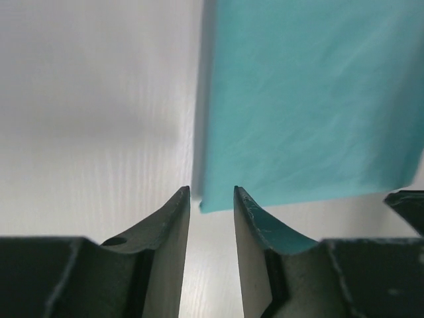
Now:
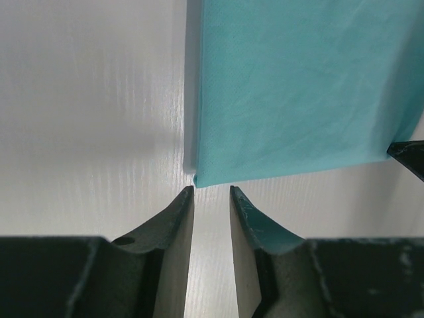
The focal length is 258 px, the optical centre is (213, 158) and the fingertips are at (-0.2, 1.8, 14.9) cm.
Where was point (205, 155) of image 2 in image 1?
[210, 185]
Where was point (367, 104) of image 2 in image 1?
[361, 141]
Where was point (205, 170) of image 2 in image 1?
[210, 197]
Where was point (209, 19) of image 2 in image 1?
[217, 75]
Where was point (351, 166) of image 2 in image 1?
[347, 197]
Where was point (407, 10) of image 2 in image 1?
[395, 61]
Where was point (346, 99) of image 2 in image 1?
[340, 136]
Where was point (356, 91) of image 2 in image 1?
[350, 129]
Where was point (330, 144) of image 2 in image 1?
[325, 176]
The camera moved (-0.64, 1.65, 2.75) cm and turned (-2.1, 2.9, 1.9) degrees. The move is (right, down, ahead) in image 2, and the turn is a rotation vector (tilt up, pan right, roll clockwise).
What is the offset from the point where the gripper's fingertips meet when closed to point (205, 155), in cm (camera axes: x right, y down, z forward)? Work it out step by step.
Match in image 1: (210, 185)
Lens distortion: small
Corrected for the turn = (210, 185) rotated by (2.1, -2.9, -1.9) degrees = (198, 176)
Disparity in y = 176 - 155 = 21 px
Pixels from centre = 176 - 158 = 18 px
Depth = (focal length · move down - pixels from centre · move ahead) / disparity = (258 · 1.65 - 18 · 2.75) / 21 = (425.7 - 49.5) / 21 = 376.2 / 21 = 17.9 cm
Right of the camera = (x - centre x) · depth / focal length = (205 - 213) · 17.9 / 258 = -0.6 cm
Down from the camera = (y - centre y) · depth / focal length = (155 - 158) · 17.9 / 258 = -0.2 cm
Offset = (right, down, depth) - fingertips = (-0.6, -0.2, 17.9) - (-0.2, 1.8, 14.9) = (-0.4, -2.0, 3.0) cm
Between the fingers? no
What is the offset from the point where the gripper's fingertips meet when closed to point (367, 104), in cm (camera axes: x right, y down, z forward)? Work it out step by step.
Match in image 1: (361, 141)
Lens distortion: small
Corrected for the turn = (361, 141) rotated by (2.1, -2.9, -1.9) degrees = (344, 127)
Disparity in x = 344 - 367 = -23 px
Pixels from centre = 344 - 213 = 131 px
Depth = (focal length · move right - pixels from centre · move ahead) / disparity = (258 · (-0.64) - 131 · 2.75) / (-23) = (-165.12 - 360.25) / (-23) = -525.37 / (-23) = 22.8 cm
Right of the camera ≈ 13.8 cm
Down from the camera ≈ -4.8 cm
Offset = (right, down, depth) - fingertips = (13.8, -4.8, 22.8) - (-0.2, 1.8, 14.9) = (14.0, -6.6, 7.9) cm
Between the fingers? no
